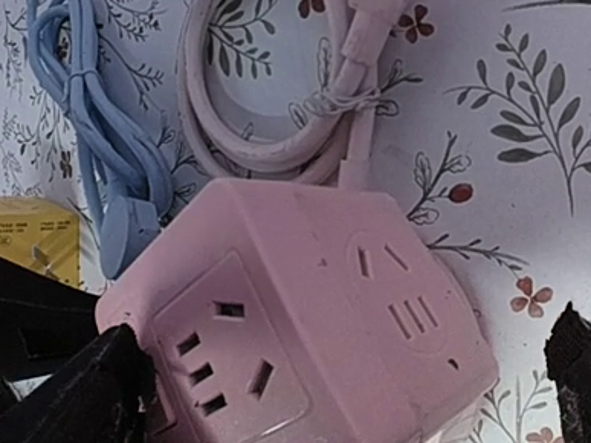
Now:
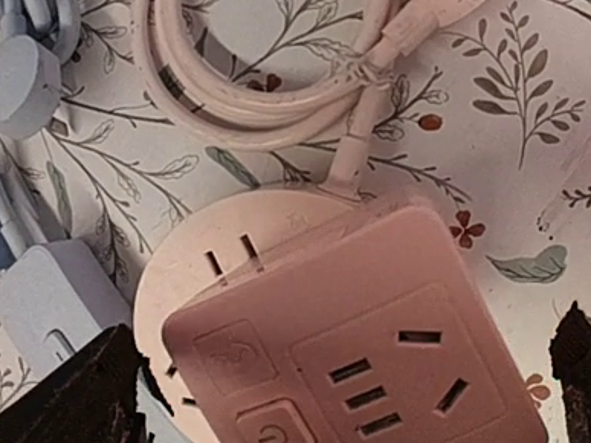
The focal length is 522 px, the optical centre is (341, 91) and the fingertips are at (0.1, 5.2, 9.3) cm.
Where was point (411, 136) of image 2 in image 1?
[446, 214]
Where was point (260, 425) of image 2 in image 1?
out of view
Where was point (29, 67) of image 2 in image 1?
[122, 220]
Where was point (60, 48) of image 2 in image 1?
[155, 198]
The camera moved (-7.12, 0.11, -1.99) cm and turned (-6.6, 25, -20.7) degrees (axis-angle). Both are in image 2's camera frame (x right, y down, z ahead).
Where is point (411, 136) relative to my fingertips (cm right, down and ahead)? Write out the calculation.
Same point in image 1: (446, 214)
Lens distortion: small
Corrected for the turn = (446, 214) rotated by (6.6, -25, 20.7) degrees = (179, 142)
Parallax in x = 179 - 411 = -232 px
Pixels from centre = 179 - 341 = -162 px
Depth = (focal length × move right - pixels from centre × move ahead) / parallax = (522 × (-7.12) - (-162) × (-1.99)) / (-232) = (-3716.64 - 322.38) / (-232) = -4039.02 / (-232) = 17.4 cm
Right of the camera = (x - centre x) × depth / focal length = (411 - 341) × 17.4 / 522 = 2.3 cm
Down from the camera = (y - centre y) × depth / focal length = (136 - 91) × 17.4 / 522 = 1.5 cm
Offset = (right, down, depth) - fingertips = (2.3, 1.5, 17.4) - (0.1, 5.2, 9.3) = (2.2, -3.7, 8.1) cm
Is that point where the fingertips would close? no
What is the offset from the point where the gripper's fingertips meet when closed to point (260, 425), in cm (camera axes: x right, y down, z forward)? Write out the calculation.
Same point in image 1: out of view, so can't triangulate
Depth ≈ 8.3 cm
Right of the camera ≈ -1.5 cm
Down from the camera ≈ 6.2 cm
Offset = (right, down, depth) - fingertips = (-1.5, 6.2, 8.3) - (0.1, 5.2, 9.3) = (-1.6, 1.0, -1.0) cm
Is that point where the fingertips would close? yes
